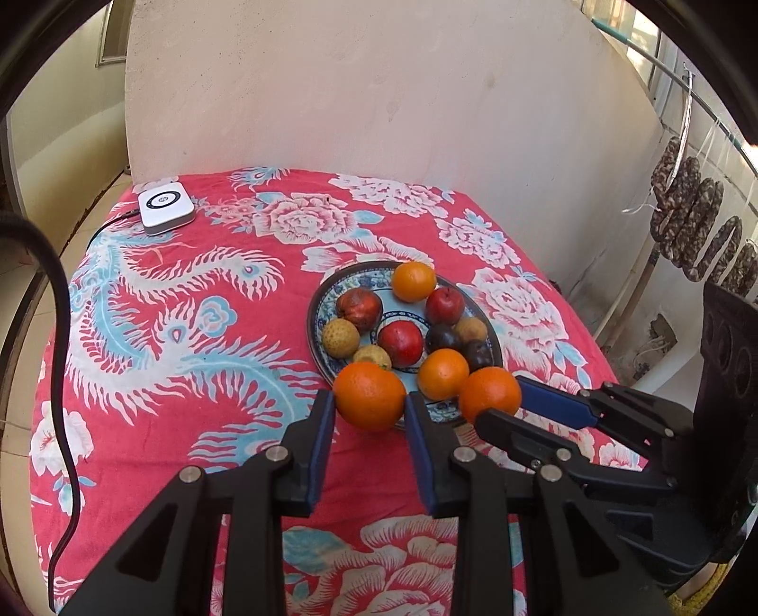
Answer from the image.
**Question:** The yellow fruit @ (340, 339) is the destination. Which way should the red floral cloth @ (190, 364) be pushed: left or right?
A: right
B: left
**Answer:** A: right

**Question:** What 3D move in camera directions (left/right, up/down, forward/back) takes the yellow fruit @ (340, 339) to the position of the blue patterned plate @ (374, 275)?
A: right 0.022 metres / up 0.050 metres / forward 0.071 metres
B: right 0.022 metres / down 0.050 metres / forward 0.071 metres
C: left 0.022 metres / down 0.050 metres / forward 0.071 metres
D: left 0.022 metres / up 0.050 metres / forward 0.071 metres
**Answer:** A: right 0.022 metres / up 0.050 metres / forward 0.071 metres

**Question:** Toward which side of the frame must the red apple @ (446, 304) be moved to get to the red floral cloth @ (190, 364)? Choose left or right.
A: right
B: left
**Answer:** B: left

